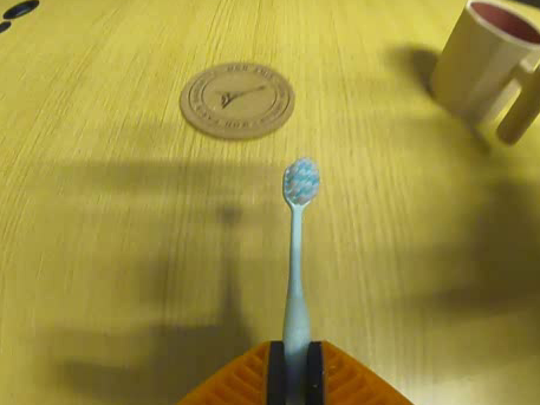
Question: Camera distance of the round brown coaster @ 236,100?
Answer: About 28.4 cm.

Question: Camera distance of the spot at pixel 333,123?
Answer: About 27.9 cm.

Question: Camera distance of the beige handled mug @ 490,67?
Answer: About 23.6 cm.

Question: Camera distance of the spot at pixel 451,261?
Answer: About 22.0 cm.

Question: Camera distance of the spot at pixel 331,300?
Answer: About 20.5 cm.

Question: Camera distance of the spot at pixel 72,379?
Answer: About 17.1 cm.

